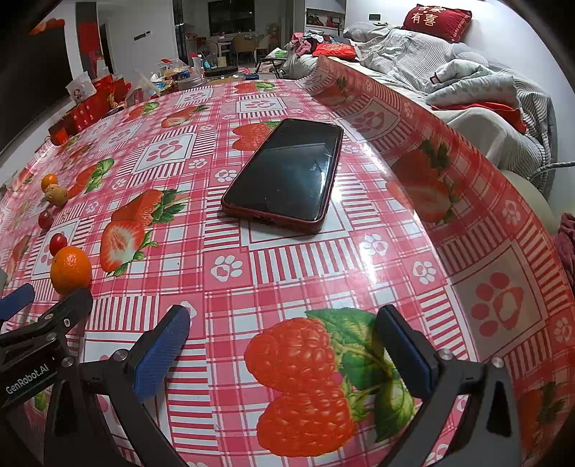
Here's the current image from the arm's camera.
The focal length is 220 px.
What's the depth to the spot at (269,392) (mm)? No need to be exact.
92
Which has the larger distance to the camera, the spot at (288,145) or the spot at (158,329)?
spot at (288,145)
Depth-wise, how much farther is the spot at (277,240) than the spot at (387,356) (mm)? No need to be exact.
47
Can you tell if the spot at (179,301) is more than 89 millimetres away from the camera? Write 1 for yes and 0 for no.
1
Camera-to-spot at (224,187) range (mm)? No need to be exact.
179
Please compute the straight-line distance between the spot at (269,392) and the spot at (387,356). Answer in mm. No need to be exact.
65
